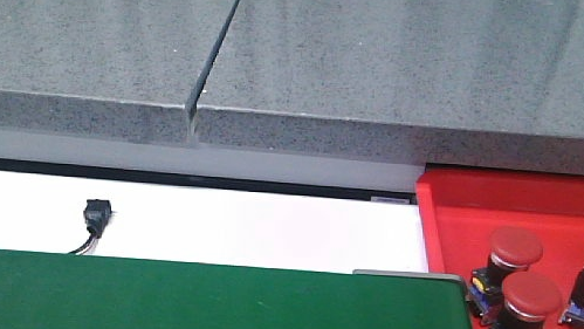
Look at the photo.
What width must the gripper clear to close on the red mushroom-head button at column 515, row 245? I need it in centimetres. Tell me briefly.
Width-wise, the red mushroom-head button at column 515, row 245 comes in at 3.6 centimetres.

